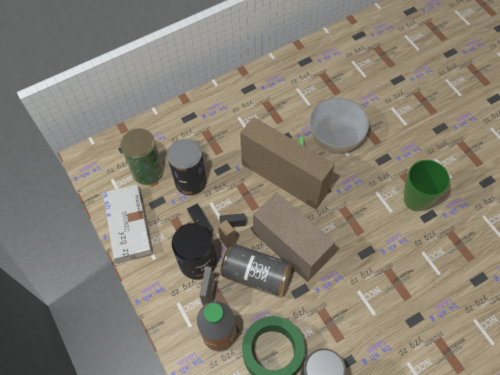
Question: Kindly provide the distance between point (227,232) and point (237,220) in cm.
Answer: roughly 6.0 centimetres

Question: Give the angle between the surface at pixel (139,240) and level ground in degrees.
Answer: roughly 0°

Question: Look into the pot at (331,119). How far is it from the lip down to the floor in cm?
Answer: roughly 4.6 centimetres

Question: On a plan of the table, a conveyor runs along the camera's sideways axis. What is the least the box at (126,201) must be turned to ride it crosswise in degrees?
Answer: roughly 13°

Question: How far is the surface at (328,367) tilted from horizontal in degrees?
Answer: roughly 0°

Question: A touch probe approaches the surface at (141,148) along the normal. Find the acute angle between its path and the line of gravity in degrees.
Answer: roughly 1°

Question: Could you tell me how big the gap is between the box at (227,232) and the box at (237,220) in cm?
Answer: roughly 1.2 centimetres

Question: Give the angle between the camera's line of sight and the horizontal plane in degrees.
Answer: roughly 63°

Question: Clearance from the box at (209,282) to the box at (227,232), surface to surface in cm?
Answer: roughly 7.1 centimetres

